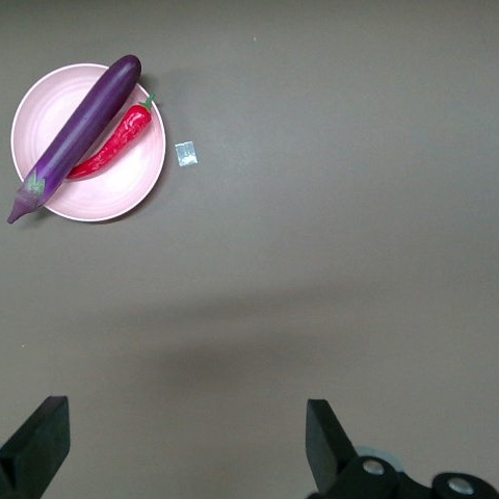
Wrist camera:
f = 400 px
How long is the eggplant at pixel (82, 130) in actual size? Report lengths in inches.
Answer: 10.1 inches
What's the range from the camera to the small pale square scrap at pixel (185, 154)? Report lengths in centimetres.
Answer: 53.5 centimetres
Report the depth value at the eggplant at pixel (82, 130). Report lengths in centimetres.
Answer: 48.1 centimetres
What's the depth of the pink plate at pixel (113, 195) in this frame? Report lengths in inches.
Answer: 21.0 inches
